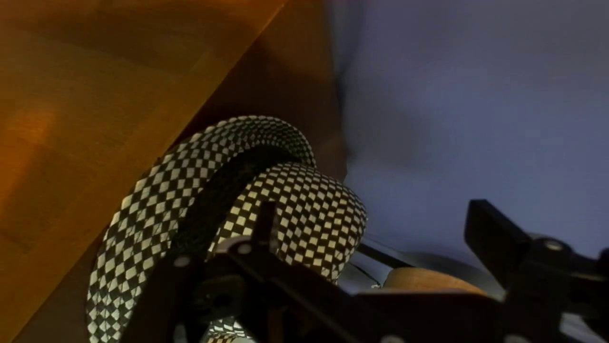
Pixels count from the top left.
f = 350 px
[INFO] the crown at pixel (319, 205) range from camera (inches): 10.6
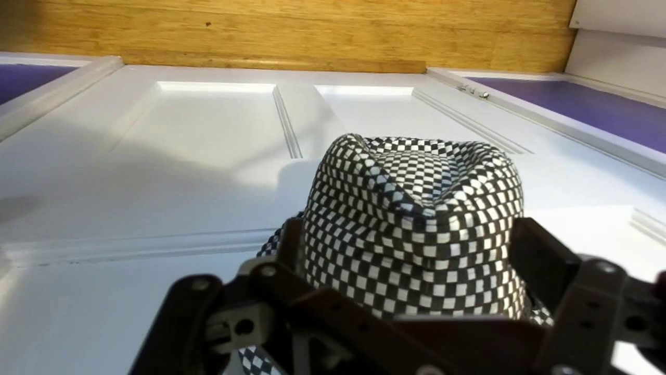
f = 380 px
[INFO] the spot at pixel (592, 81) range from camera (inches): 51.9
